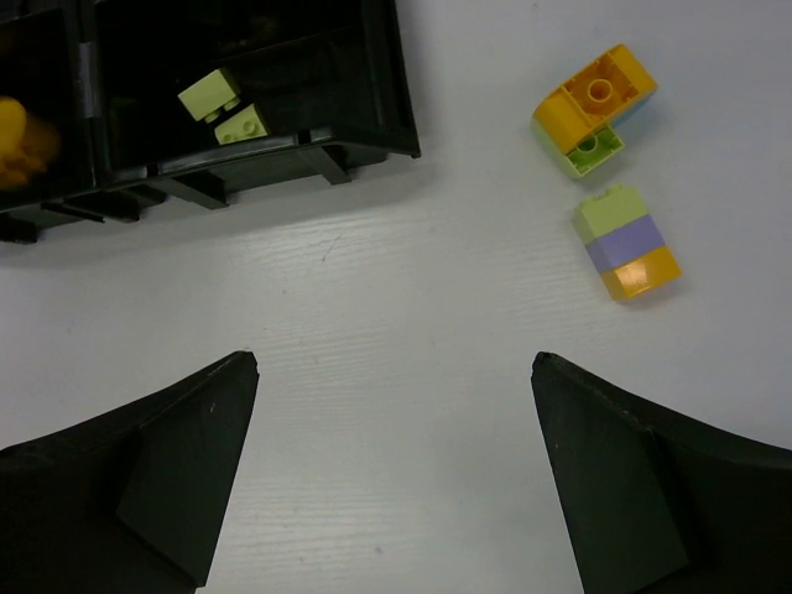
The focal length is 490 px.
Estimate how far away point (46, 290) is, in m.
0.364
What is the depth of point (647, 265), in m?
0.264
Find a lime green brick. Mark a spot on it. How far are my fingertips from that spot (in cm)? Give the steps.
Where the fingertips would meet: at (392, 363), depth ≈ 14.9 cm
Lime green brick: at (600, 215), depth ≈ 27.0 cm
Ahead = object depth − fingertip depth = 27.0 − 14.9 = 12.1 cm
Right of the fingertips ≈ 11.6 cm
Down from the fingertips ≈ -6.5 cm
Distance = √(ahead² + right² + down²) = √(12.1² + 11.6² + (-6.5)²) = 18.0 cm
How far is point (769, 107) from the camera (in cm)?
28.6
